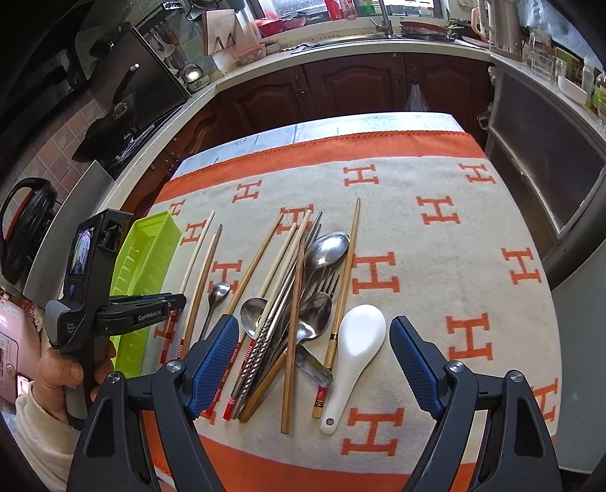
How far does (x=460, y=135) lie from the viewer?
29.8cm

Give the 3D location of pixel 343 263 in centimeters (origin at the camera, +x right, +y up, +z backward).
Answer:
(3.1, -0.4, -23.5)

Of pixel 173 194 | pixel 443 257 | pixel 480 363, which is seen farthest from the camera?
pixel 173 194

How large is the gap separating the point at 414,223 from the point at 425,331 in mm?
120

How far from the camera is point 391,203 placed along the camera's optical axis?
260 mm

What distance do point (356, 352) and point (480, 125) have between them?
1035 mm

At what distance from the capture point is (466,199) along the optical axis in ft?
0.778

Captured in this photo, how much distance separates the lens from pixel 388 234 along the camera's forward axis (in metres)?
0.240

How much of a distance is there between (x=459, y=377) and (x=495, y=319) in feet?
0.515

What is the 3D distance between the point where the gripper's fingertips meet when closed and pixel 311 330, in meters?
0.072

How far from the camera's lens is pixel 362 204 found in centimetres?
27.1

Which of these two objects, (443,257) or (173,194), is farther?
(173,194)

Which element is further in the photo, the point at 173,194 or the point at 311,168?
the point at 173,194

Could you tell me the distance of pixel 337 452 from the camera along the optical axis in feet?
0.472

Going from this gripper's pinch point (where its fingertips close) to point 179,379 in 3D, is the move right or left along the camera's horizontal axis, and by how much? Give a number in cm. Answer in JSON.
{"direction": "left", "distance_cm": 4.9}

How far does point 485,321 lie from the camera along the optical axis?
16.5 cm

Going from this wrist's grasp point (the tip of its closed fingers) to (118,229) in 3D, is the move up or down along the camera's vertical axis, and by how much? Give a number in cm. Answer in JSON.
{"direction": "up", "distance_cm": 6.1}

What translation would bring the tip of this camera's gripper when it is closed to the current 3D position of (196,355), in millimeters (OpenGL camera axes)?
(-47, -2, 51)

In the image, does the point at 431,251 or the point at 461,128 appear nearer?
the point at 431,251

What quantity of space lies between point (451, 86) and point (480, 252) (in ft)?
2.678

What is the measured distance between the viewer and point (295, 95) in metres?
0.719

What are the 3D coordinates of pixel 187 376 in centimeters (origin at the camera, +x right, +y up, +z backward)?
(-4.5, -4.2, -6.6)

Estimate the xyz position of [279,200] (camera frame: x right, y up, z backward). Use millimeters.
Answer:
(-46, 81, -312)

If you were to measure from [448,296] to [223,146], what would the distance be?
547mm

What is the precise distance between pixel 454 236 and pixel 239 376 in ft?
0.847

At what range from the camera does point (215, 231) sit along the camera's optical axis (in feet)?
1.037

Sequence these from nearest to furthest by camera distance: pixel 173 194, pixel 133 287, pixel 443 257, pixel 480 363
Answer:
pixel 480 363
pixel 443 257
pixel 133 287
pixel 173 194
